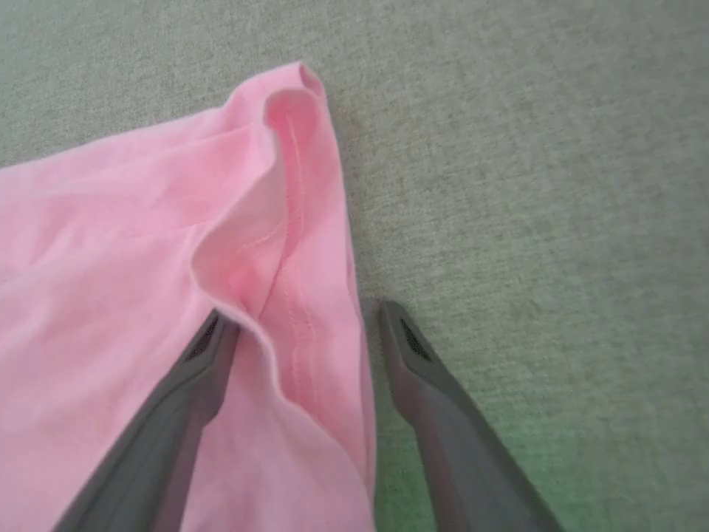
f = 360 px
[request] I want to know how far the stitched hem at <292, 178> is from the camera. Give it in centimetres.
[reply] Roughly 10.3 cm
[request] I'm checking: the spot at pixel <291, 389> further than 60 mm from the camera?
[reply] Yes
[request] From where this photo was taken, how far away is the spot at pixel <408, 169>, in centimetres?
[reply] Roughly 10.7 cm
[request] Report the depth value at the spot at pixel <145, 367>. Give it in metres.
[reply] Roughly 0.094 m
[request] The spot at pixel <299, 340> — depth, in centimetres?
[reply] Roughly 9.4 cm
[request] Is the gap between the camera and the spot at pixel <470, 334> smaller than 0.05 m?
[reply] No
